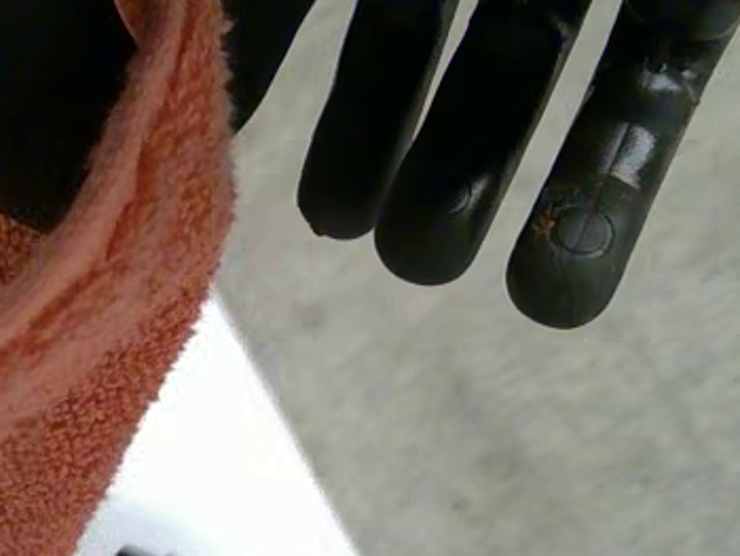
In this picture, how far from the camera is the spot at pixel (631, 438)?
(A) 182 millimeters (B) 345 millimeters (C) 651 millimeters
(C) 651 millimeters
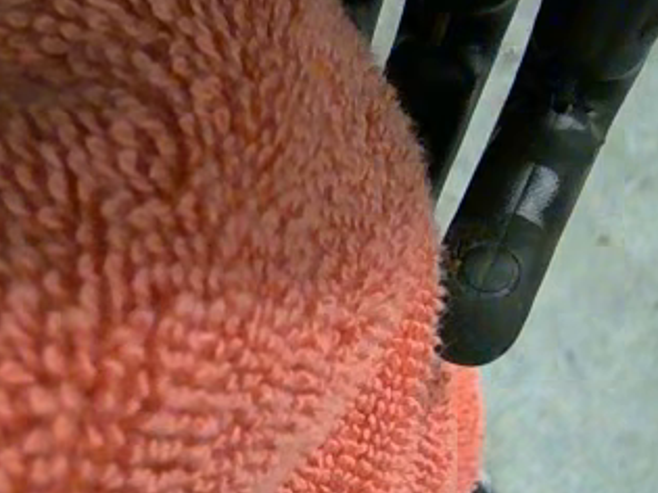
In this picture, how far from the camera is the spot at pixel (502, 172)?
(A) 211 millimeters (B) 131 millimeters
(B) 131 millimeters
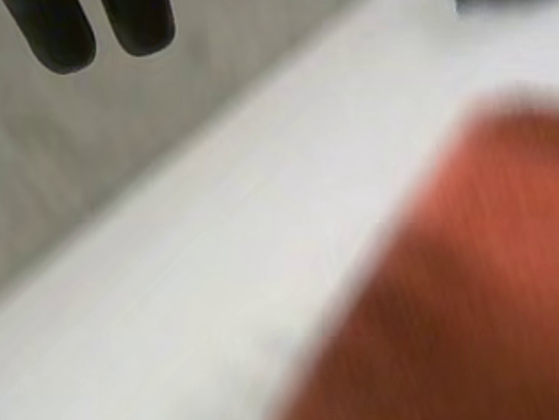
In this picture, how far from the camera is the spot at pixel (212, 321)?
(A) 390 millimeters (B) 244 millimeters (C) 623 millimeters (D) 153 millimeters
(A) 390 millimeters
